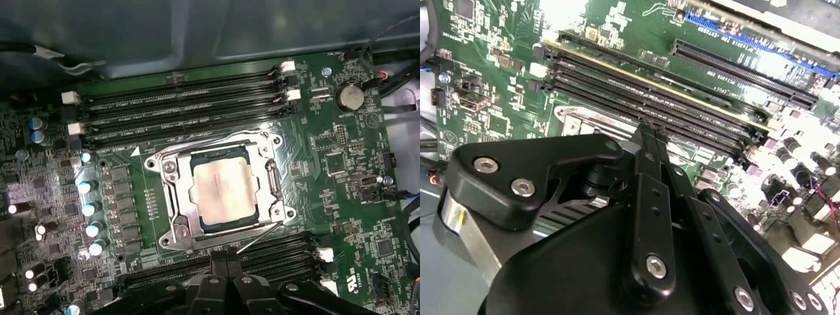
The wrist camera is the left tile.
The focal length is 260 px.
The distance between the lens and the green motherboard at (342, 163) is 8.0 inches.
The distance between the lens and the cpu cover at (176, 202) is 7.1 inches.
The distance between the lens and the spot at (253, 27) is 5.9 inches.
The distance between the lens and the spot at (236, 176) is 7.2 inches.
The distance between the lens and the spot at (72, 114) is 6.3 inches.
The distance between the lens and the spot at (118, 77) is 7.2 inches.
